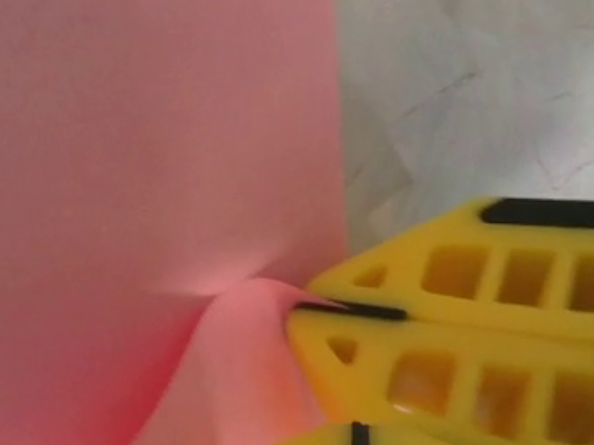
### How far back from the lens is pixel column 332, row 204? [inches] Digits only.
5.0

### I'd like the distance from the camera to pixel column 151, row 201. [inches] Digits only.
4.0

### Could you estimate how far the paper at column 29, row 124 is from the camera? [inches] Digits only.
3.4

